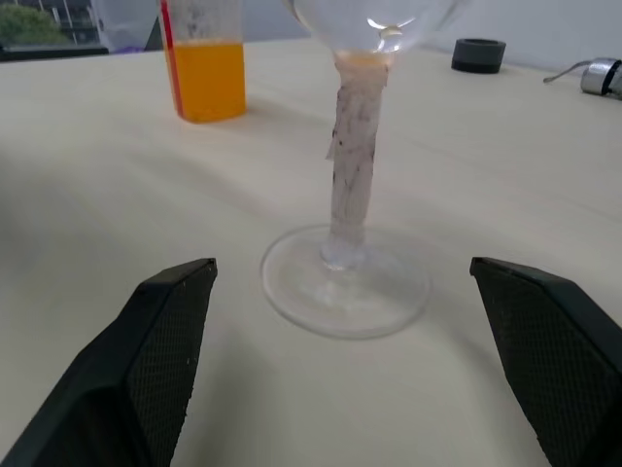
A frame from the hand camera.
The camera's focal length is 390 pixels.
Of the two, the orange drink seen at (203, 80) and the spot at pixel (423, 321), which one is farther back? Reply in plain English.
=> Between the orange drink seen at (203, 80) and the spot at pixel (423, 321), the more distant from the lens is the orange drink seen at (203, 80).
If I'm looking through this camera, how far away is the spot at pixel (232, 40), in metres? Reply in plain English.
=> The camera is separated from the spot at pixel (232, 40) by 0.31 metres.
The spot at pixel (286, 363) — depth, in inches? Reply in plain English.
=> The camera sees the spot at pixel (286, 363) at a depth of 5 inches.
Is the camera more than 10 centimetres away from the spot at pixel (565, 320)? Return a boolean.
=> false
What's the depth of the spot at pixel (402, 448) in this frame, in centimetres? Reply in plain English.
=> Relative to the camera, the spot at pixel (402, 448) sits at a depth of 10 centimetres.
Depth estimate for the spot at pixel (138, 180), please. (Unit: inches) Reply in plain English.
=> The spot at pixel (138, 180) appears at a camera distance of 9 inches.
